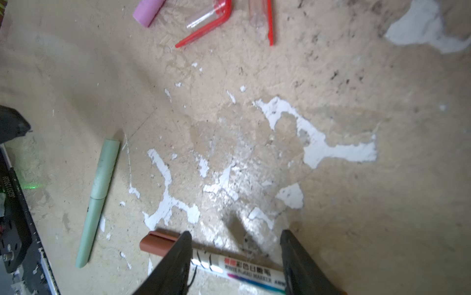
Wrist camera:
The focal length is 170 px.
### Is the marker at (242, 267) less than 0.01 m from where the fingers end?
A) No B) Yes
A

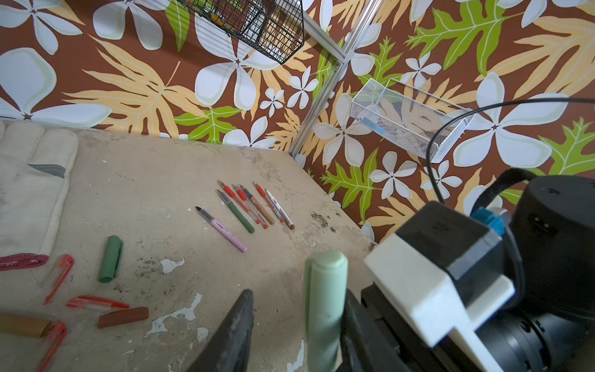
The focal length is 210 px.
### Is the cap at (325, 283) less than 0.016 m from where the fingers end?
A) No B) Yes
A

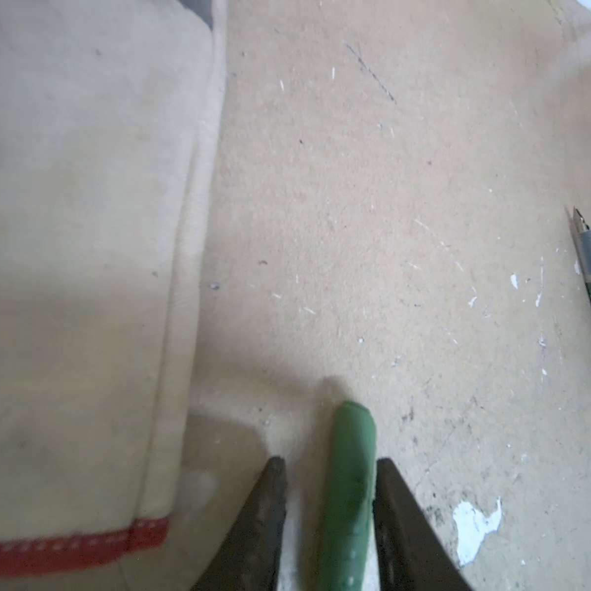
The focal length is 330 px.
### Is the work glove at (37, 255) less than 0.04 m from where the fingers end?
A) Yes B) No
B

